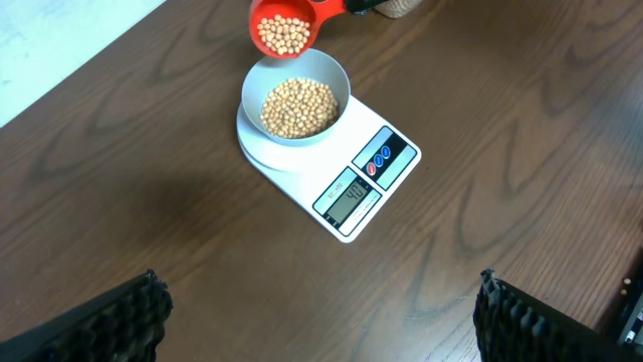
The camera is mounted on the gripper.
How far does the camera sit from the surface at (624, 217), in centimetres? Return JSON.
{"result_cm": 40}

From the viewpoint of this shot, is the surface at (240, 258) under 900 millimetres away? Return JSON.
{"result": true}

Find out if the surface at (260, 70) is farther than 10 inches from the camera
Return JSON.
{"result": true}

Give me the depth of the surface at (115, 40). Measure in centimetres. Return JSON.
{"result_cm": 50}

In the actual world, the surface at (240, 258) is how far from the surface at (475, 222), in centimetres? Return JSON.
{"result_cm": 29}

